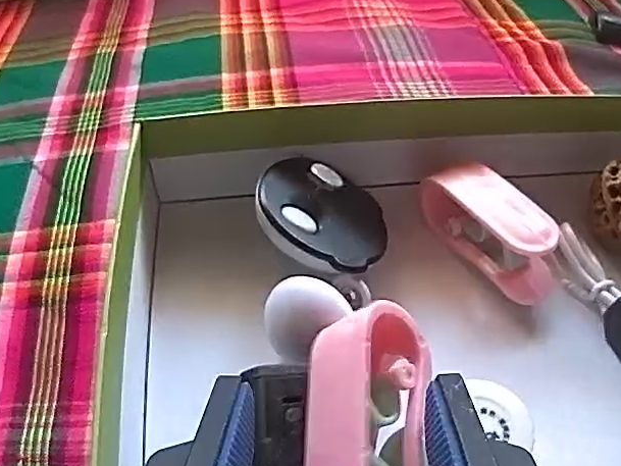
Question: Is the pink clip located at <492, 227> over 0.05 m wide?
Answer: No.

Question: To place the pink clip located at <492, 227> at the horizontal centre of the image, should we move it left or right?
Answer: left

